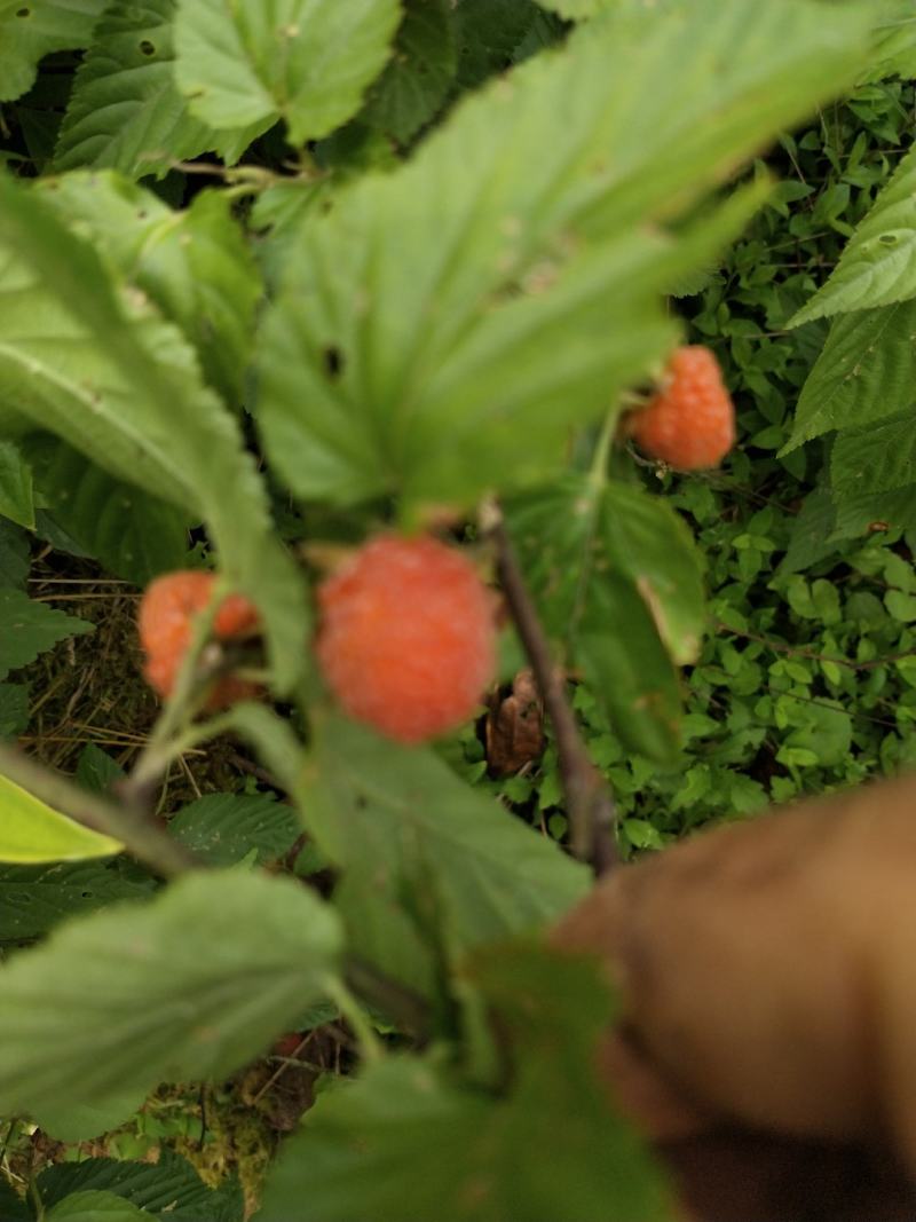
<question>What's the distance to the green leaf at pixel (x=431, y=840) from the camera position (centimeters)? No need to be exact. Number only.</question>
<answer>15</answer>
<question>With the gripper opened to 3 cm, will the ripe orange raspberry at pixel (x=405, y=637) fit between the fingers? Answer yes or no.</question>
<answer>Yes.</answer>
